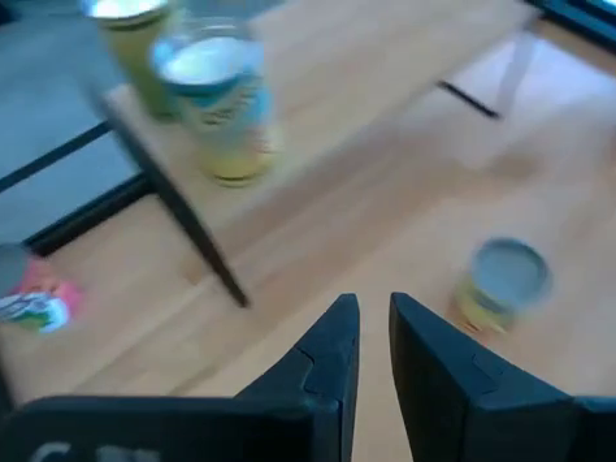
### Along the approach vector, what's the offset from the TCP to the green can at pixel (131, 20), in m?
0.231

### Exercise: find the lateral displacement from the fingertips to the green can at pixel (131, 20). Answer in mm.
left by 150

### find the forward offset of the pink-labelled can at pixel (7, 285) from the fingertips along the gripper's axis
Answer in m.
0.245

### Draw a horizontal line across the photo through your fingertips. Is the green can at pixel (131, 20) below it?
no

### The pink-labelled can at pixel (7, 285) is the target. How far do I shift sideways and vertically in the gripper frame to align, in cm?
left by 30.6 / down by 11.5

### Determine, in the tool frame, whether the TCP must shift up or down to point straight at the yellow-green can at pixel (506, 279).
down

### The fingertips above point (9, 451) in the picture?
yes

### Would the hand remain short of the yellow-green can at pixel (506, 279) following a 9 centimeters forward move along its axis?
yes

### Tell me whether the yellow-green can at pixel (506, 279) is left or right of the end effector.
right

